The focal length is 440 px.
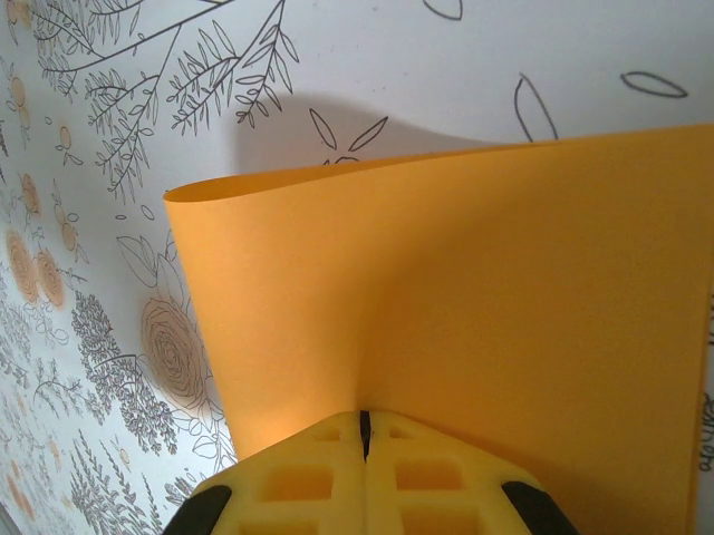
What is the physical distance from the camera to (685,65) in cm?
4.9

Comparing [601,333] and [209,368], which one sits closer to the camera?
[601,333]

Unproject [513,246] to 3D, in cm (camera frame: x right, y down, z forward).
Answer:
(2.3, -0.3, 6.4)

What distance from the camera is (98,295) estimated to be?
17.3cm

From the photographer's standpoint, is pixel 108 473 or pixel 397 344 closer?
pixel 397 344

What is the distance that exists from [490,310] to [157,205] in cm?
10.2

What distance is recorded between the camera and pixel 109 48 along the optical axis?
12.4 centimetres

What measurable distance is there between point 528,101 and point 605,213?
19mm

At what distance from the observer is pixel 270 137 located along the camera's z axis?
93 mm

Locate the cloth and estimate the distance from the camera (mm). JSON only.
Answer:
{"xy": [446, 67], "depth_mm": 66}

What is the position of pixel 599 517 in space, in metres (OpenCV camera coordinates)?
(0.039, 0.040, 0.069)

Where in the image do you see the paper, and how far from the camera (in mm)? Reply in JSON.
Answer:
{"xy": [480, 290], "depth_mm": 69}

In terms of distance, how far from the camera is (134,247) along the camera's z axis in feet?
0.472

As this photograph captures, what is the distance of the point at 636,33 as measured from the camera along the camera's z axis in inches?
2.02

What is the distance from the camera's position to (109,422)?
201 millimetres

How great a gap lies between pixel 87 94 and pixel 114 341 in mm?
93

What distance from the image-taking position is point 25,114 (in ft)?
0.577

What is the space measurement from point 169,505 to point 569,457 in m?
0.173

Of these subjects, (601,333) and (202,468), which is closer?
(601,333)
